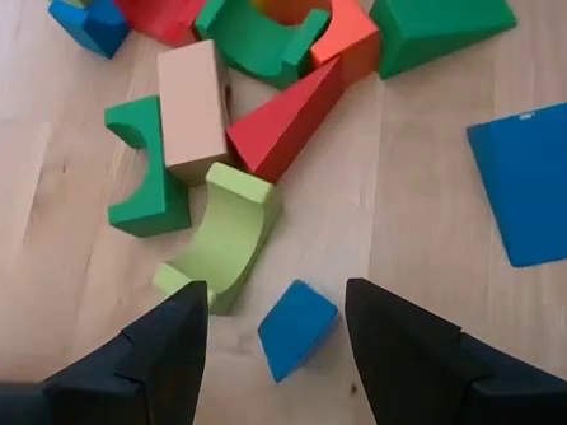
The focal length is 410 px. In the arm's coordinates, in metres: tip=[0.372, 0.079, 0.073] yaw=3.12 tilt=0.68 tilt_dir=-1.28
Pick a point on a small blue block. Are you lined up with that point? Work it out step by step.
Small blue block: pixel (296, 326)
Going straight down, the gripper lands at: (299, 322)
Gap right in the picture ≈ -0.002 m
Gap up in the picture ≈ -0.002 m
Picture right, in the arm's axes = (cos(yaw), sin(yaw)) = (cos(3.12), sin(3.12)) = (-1.000, 0.022)
Picture up, in the arm's axes = (-sin(yaw), cos(yaw)) = (-0.022, -1.000)
Move = gap right × picture right + gap up × picture up = -0.002 × (-1.000, 0.022) + (-0.002) × (-0.022, -1.000) = (0.002, 0.002) m
New position = tip + move = (0.372, 0.079) + (0.002, 0.002) = (0.374, 0.081) m
Distance to move = √(0.002² + 0.002²) = 0.003 m
Lined up (within 0.02 m)? 0.003 < 0.02, so yes
